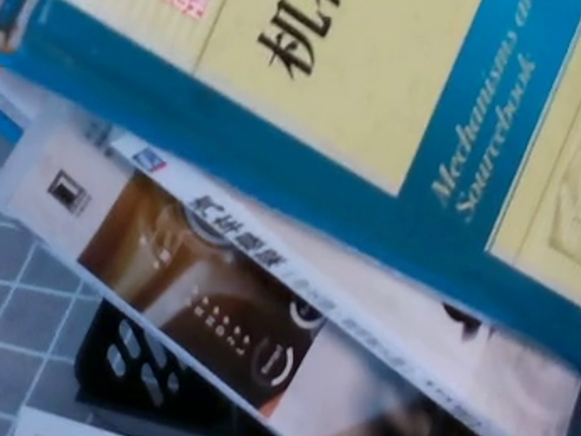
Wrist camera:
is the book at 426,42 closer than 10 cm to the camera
no
